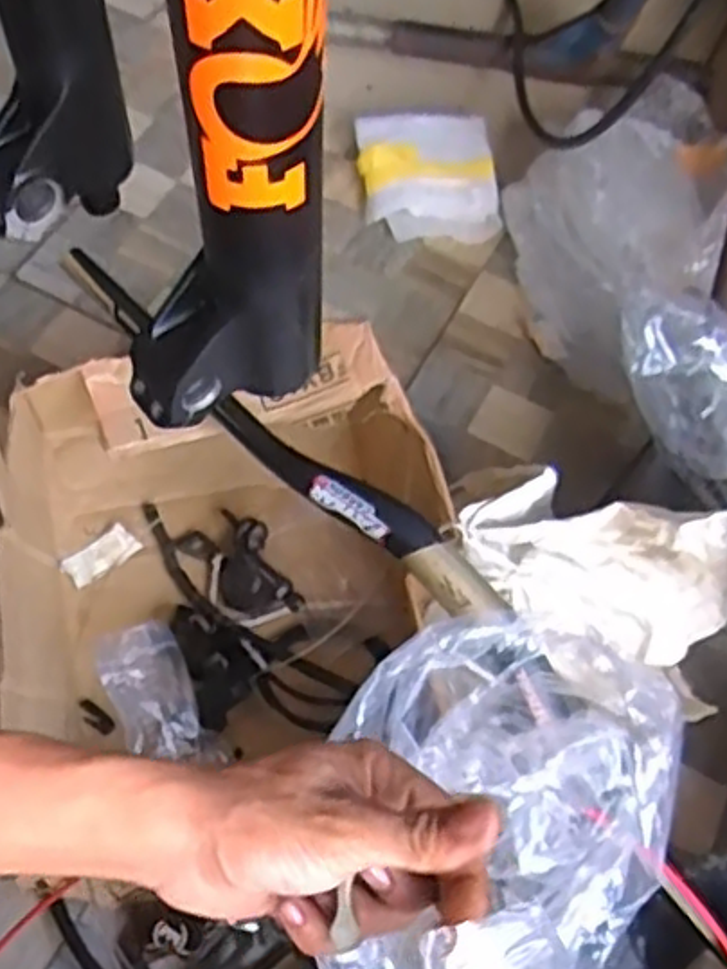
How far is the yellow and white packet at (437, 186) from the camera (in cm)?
109.6
